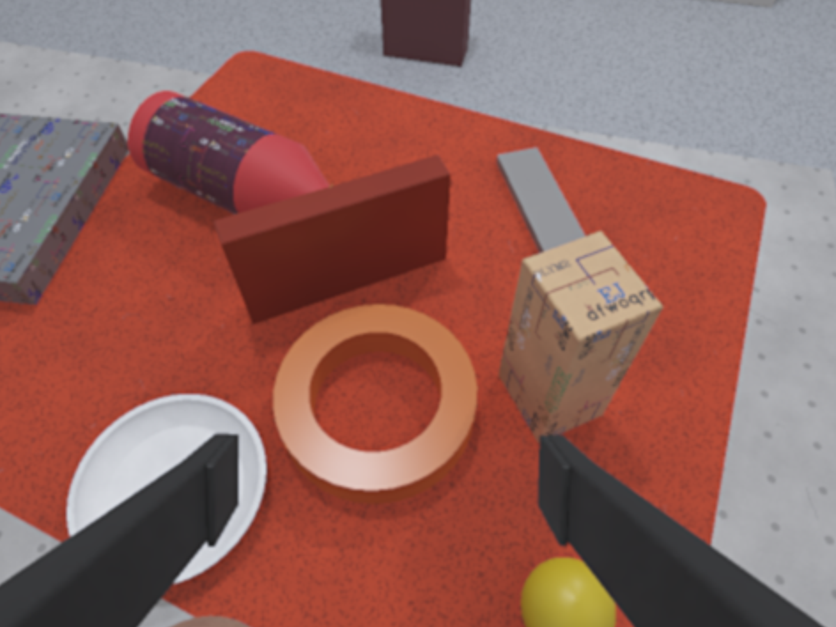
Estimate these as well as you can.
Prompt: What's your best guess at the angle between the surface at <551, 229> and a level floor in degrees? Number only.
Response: 0

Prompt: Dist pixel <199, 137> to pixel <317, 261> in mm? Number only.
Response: 129

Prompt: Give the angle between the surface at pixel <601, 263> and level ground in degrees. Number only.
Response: 0

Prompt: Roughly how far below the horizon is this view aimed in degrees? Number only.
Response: 56

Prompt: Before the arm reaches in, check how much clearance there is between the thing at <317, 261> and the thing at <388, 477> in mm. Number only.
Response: 28

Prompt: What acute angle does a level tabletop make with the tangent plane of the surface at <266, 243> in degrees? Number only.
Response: 90

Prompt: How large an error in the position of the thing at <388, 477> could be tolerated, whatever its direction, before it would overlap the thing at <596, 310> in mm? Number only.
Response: 19

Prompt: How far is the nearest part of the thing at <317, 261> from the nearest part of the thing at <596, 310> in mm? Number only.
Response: 95

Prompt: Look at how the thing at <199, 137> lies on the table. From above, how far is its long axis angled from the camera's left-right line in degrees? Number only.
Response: 30

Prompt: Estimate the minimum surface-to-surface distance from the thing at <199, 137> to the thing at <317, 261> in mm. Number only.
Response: 14

